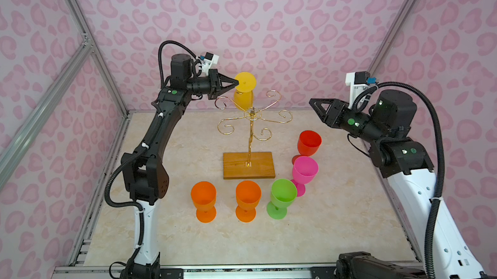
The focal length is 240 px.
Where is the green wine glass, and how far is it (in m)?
(283, 193), 0.823 m
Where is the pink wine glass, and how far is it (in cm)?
(304, 170), 82.0 cm
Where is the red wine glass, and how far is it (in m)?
(308, 142), 0.916 m
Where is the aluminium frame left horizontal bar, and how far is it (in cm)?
(74, 64), 83.3 cm
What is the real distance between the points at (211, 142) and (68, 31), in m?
0.688
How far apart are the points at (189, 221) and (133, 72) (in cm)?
69.6
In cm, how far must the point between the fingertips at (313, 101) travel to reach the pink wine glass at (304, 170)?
27.3
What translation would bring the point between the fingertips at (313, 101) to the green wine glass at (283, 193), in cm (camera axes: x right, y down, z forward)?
-4.4, 30.0, 16.3
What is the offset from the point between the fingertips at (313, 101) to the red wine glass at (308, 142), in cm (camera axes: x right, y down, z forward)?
7.5, 12.6, 25.6
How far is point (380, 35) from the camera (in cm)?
96.1
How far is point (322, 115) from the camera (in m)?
0.604
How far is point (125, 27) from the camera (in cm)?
92.8
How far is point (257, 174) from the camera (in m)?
0.976
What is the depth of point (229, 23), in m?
0.927
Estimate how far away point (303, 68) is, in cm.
108.1
